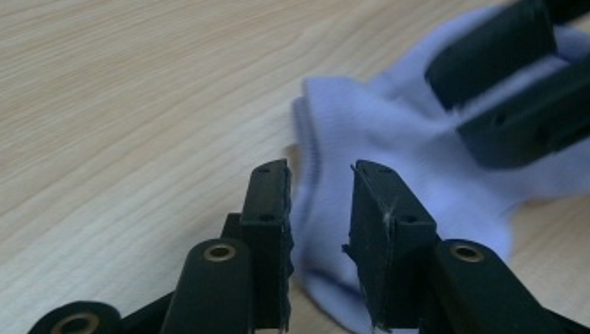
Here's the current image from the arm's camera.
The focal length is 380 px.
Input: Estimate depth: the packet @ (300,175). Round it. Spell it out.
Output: no packet visible
Input: Camera distance of the sock @ (405,146)? Round it. Spell it out.
Output: fifteen centimetres
